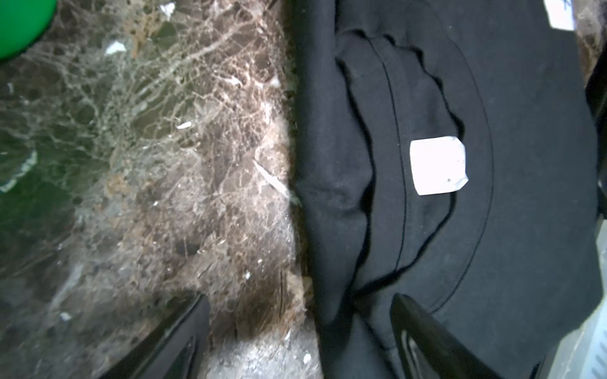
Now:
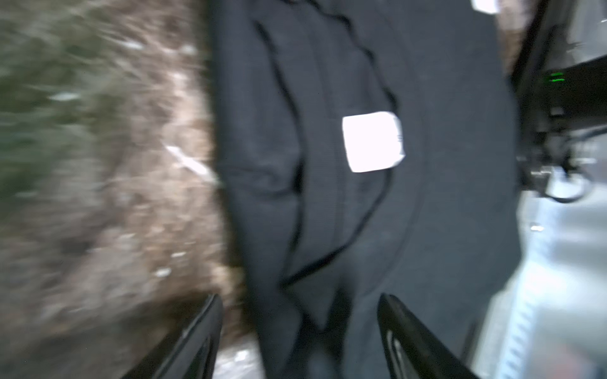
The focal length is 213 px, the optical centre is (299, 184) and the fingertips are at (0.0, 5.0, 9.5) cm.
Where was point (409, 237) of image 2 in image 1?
[474, 263]
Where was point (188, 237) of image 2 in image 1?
[268, 246]
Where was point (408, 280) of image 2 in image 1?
[470, 307]
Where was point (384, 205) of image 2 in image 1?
[447, 229]
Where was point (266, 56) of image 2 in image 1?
[343, 87]
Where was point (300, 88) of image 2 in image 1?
[373, 116]
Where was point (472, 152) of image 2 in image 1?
[544, 178]
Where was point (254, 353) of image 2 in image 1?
[316, 359]
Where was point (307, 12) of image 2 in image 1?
[382, 46]
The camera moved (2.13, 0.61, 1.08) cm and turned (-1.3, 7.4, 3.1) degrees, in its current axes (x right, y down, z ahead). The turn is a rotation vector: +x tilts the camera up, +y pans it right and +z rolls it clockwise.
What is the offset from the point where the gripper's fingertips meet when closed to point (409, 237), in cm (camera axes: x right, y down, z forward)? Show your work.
Match in image 1: (474, 263)
Lens distortion: small
With the camera's turn undone = (474, 263) rotated by (1.3, -7.4, -3.1) degrees = (434, 243)
Shift in x = 434 − 409 = 25 px
Pixels from centre = 434 − 299 = 135 px
Depth = (focal length × move right − pixels from centre × move ahead) ÷ shift = (213 × 2.13 − 135 × 1.08) ÷ 25 = (453.69 − 145.8) ÷ 25 = 307.89 ÷ 25 = 12.3 cm
Right of the camera ≈ 6.4 cm
Down from the camera ≈ 2.9 cm
From the fingertips = (right, down, depth) − fingertips = (6.4, 2.9, 12.3) − (0.0, 5.0, 9.5) = (6.4, -2.1, 2.8) cm
If I closed now, would that point be between the fingertips? no
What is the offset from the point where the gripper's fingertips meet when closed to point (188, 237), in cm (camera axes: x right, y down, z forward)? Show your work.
Match in image 1: (268, 246)
Lens distortion: small
With the camera's turn undone = (268, 246) rotated by (1.3, -7.4, -3.1) degrees = (243, 245)
Shift in x = 243 − 188 = 55 px
Pixels from centre = 243 − 299 = -56 px
Depth = (focal length × move right − pixels from centre × move ahead) ÷ shift = (213 × 2.13 − (-56) × 1.08) ÷ 55 = (453.69 − (-60.48)) ÷ 55 = 514.17 ÷ 55 = 9.3 cm
Right of the camera = (x − centre x) × depth ÷ focal length = (188 − 299) × 9.3 ÷ 213 = -4.8 cm
Down from the camera = (y − centre y) × depth ÷ focal length = (237 − 184) × 9.3 ÷ 213 = 2.3 cm
From the fingertips = (right, down, depth) − fingertips = (-4.8, 2.3, 9.3) − (0.0, 5.0, 9.5) = (-4.8, -2.7, -0.2) cm
If I closed now, would that point be between the fingertips? no
